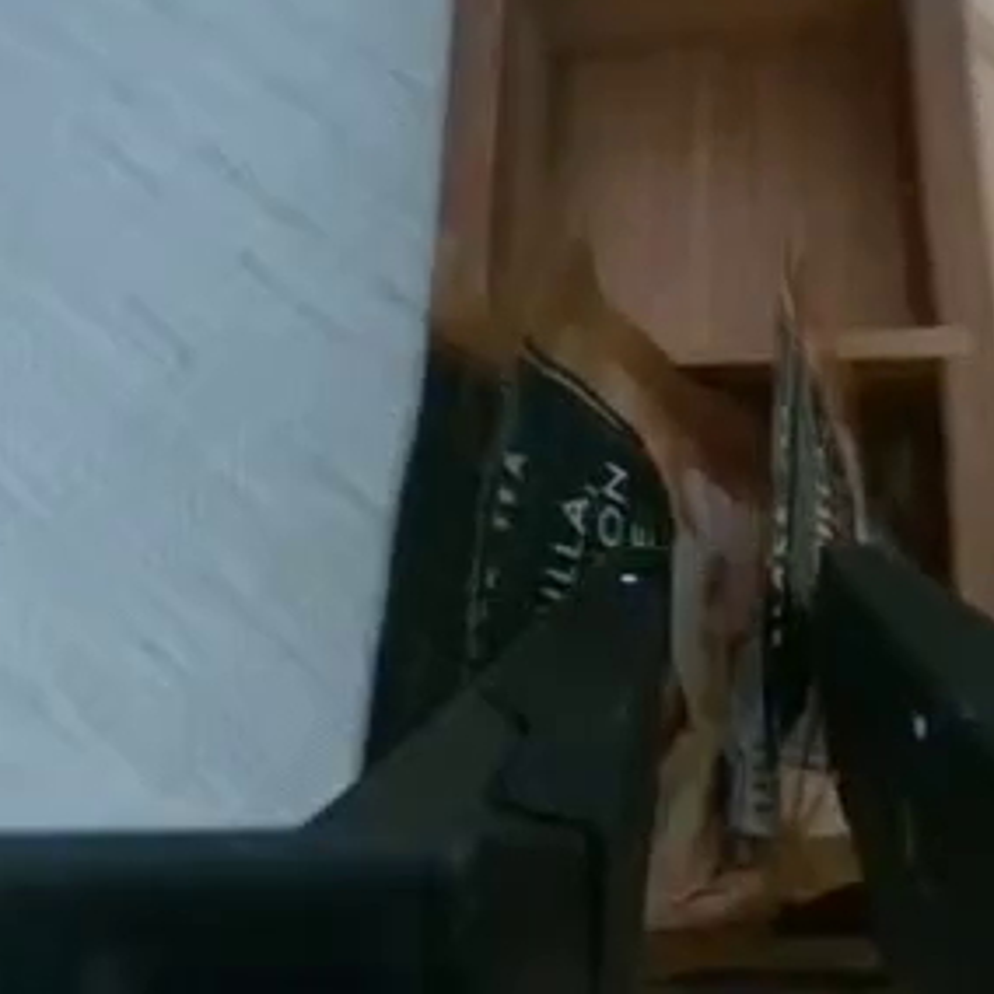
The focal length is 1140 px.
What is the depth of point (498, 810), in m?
0.06
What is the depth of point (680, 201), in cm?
20.8
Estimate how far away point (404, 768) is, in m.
0.06
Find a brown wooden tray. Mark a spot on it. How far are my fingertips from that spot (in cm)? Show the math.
Where the fingertips would meet: at (727, 574), depth: about 11.0 cm
Brown wooden tray: at (708, 78), depth: about 21.3 cm
Ahead = object depth - fingertip depth = 21.3 - 11.0 = 10.3 cm
Right of the fingertips: about 0.6 cm
Down from the fingertips: about -7.5 cm
Straight-line distance = sqrt(ahead^2 + right^2 + down^2) = sqrt(10.3^2 + 0.6^2 + (-7.5)^2) = 12.8 cm
